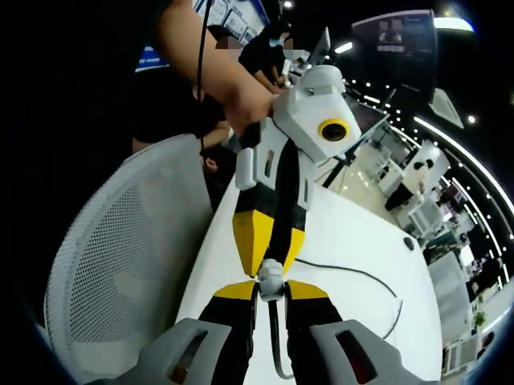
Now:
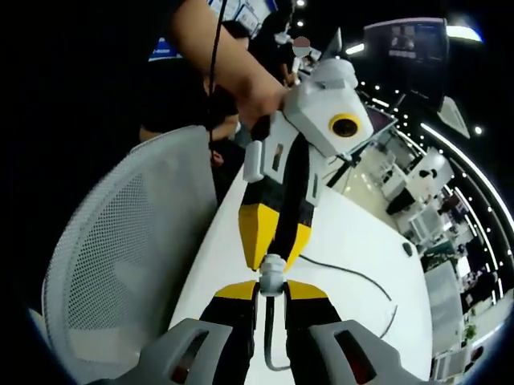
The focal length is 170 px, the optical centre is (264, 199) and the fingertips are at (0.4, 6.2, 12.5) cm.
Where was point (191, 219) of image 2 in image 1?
[187, 227]
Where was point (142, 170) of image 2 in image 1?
[136, 180]
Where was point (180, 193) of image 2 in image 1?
[175, 202]
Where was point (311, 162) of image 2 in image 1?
[301, 167]
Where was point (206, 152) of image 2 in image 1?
[197, 160]
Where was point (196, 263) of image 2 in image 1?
[194, 272]
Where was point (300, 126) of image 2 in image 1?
[290, 132]
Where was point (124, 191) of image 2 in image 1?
[120, 201]
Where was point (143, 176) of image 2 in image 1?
[138, 185]
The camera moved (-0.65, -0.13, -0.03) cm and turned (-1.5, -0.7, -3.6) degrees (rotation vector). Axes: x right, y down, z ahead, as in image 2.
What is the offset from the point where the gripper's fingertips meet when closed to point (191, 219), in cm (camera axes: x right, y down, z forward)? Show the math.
Match in image 1: (187, 227)
Lens distortion: small
Corrected for the turn = (187, 227) rotated by (1.5, 0.7, 3.6) degrees = (188, 218)
Shift in x = 188 - 191 = -3 px, too small to triangulate
Estimated depth ≈ 30.6 cm
Right of the camera ≈ -14.1 cm
Down from the camera ≈ 3.8 cm
Offset = (right, down, depth) - fingertips = (-14.1, 3.8, 30.6) - (0.4, 6.2, 12.5) = (-14.5, -2.4, 18.1) cm
Is that point where the fingertips would close? no
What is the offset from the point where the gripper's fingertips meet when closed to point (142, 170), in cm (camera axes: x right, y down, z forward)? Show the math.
Match in image 1: (136, 180)
Lens distortion: too large to triangulate
Estimated depth ≈ 18.9 cm
Right of the camera ≈ -16.9 cm
Down from the camera ≈ -4.0 cm
Offset = (right, down, depth) - fingertips = (-16.9, -4.0, 18.9) - (0.4, 6.2, 12.5) = (-17.3, -10.2, 6.4) cm
Is that point where the fingertips would close? no
